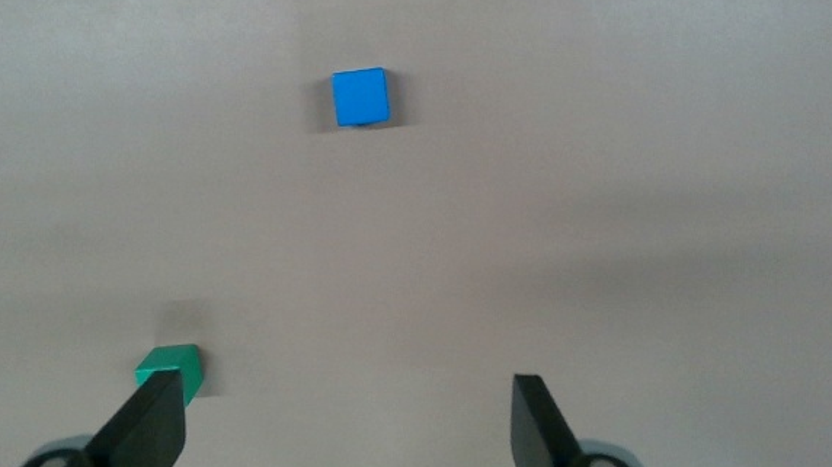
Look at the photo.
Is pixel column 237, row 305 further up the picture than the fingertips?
yes
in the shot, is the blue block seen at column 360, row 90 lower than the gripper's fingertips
no
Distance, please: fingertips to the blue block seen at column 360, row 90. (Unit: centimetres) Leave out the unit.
38.6
